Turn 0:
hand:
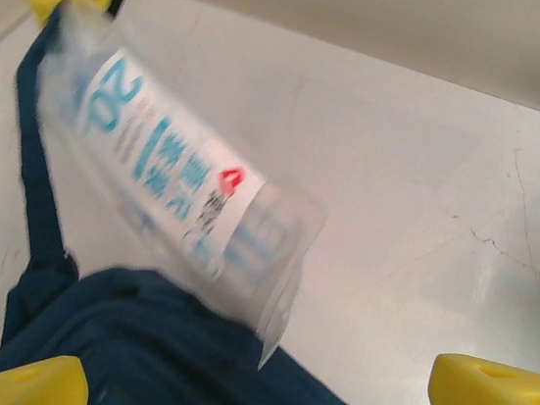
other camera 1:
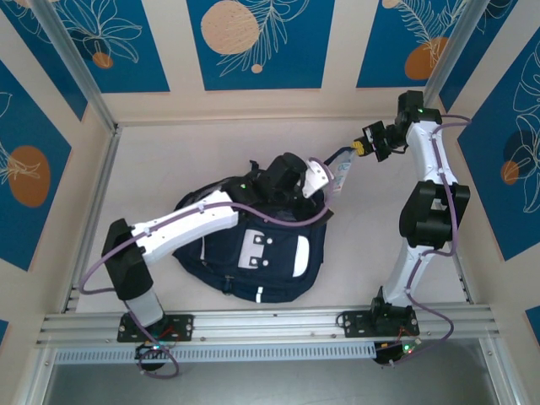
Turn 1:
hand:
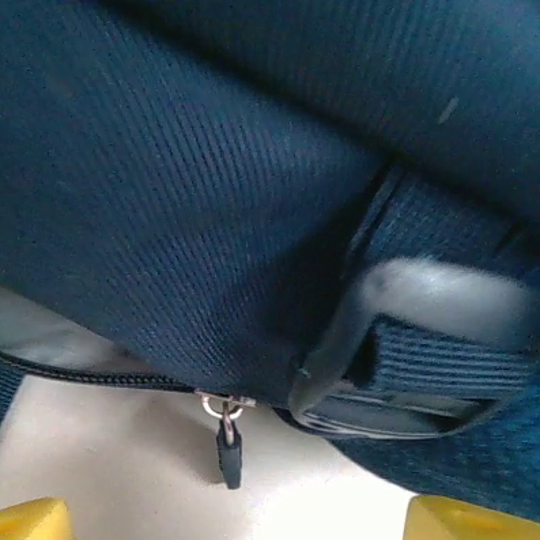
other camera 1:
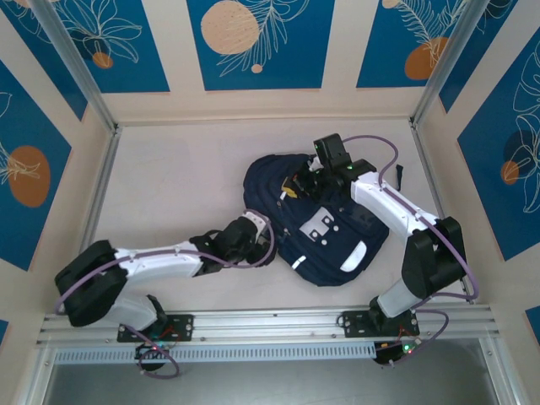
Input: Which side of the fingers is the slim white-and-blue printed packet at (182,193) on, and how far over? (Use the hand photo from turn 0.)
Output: That's 29mm left.
